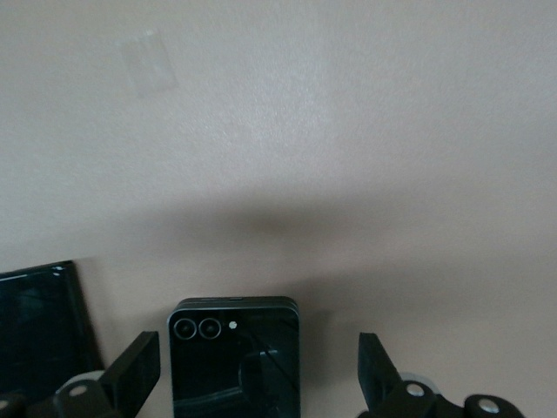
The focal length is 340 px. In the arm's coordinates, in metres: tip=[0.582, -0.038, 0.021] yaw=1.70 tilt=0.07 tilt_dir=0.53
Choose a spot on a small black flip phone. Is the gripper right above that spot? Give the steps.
Small black flip phone: pixel (233, 356)
Going straight down, the gripper lands at: (260, 330)
Error right in the picture ≈ -0.014 m
Error up in the picture ≈ -0.014 m
Picture right, in the arm's axes = (cos(yaw), sin(yaw)) = (cos(1.70), sin(1.70)) = (-0.129, 0.992)
Picture up, in the arm's axes = (-sin(yaw), cos(yaw)) = (-0.992, -0.129)
Move = error right · picture right + error up · picture up = -0.014 · (-0.129, 0.992) + (-0.014) · (-0.992, -0.129) = (0.016, -0.012) m
Target = tip + move = (0.582, -0.038) + (0.016, -0.012) = (0.598, -0.050) m
Length of the move = √(0.016² + (-0.012)²) = 0.02000 m
Lined up (within 0.02 m)? 0.02000 ≥ 0.02, so no
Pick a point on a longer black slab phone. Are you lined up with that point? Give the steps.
Longer black slab phone: pixel (40, 326)
Going straight down, the gripper lands at: (260, 330)
Error right in the picture ≈ -0.120 m
Error up in the picture ≈ -0.001 m
Picture right, in the arm's axes = (cos(yaw), sin(yaw)) = (cos(1.70), sin(1.70)) = (-0.129, 0.992)
Picture up, in the arm's axes = (-sin(yaw), cos(yaw)) = (-0.992, -0.129)
Move = error right · picture right + error up · picture up = -0.120 · (-0.129, 0.992) + (-0.001) · (-0.992, -0.129) = (0.016, -0.119) m
Target = tip + move = (0.582, -0.038) + (0.016, -0.119) = (0.598, -0.157) m
Length of the move = √(0.016² + (-0.119)²) = 0.120 m
Lined up (within 0.02 m)? 0.120 ≥ 0.02, so no
